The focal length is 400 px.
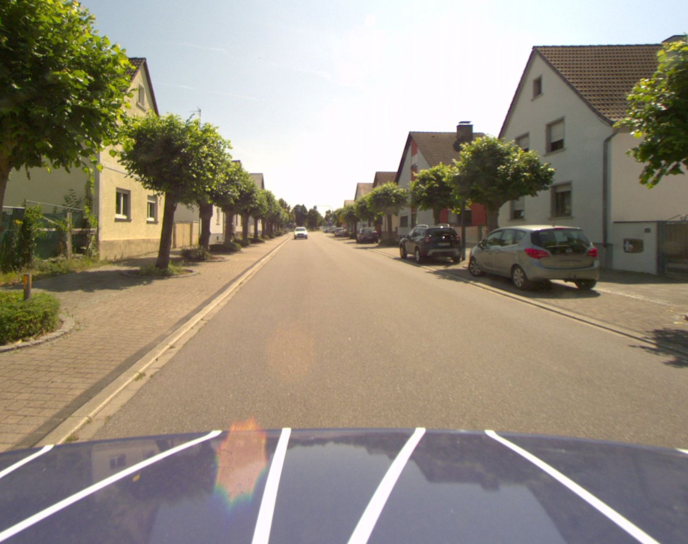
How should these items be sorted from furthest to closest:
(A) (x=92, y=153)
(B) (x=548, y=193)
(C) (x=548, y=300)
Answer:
(B) (x=548, y=193)
(C) (x=548, y=300)
(A) (x=92, y=153)

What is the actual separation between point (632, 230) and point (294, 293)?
37.0 ft

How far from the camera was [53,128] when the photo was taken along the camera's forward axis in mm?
3752

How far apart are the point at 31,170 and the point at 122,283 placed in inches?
237

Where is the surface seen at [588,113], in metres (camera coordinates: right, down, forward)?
(8.77, -5.86, 15.46)

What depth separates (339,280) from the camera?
1226 centimetres

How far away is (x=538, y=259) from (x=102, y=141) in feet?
30.8

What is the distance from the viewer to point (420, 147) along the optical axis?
34789 mm

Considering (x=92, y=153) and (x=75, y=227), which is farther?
(x=75, y=227)

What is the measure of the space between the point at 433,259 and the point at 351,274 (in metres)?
7.57

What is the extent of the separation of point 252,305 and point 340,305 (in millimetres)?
1927

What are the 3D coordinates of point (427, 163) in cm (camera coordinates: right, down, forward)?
(671, -927, 3410)

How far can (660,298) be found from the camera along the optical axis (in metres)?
10.1

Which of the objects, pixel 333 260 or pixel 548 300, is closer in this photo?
pixel 548 300

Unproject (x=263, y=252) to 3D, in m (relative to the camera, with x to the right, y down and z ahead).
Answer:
(-5.25, -1.24, 24.48)

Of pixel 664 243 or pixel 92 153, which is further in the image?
pixel 664 243

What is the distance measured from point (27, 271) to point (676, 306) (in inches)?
608

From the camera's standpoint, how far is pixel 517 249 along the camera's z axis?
1068 cm

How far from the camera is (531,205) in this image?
1952 centimetres

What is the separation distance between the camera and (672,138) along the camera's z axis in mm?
7029

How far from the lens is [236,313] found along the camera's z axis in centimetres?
780

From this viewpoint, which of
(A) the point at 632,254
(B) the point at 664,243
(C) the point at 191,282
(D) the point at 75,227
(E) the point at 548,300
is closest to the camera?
(E) the point at 548,300

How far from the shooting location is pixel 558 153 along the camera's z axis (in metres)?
17.1
